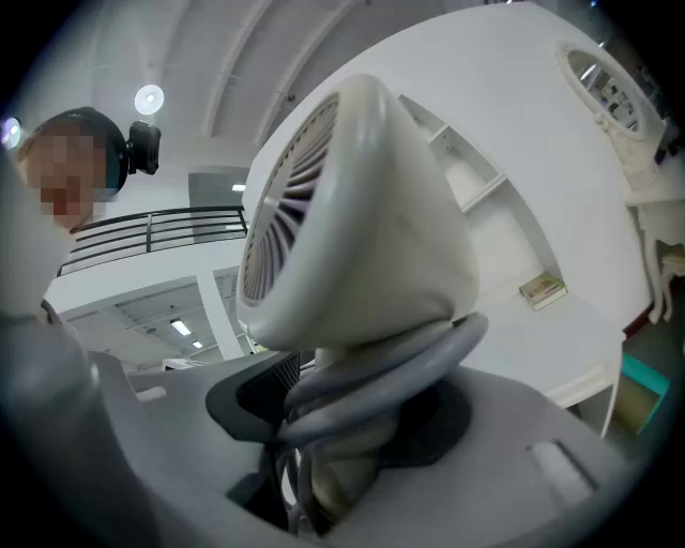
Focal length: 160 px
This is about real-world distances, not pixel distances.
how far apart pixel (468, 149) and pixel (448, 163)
My estimate is 0.20 meters.
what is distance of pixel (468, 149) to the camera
It's roughly 0.49 meters from the lens.
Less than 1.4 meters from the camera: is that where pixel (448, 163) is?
Yep.
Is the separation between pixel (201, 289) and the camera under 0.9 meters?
Nope.
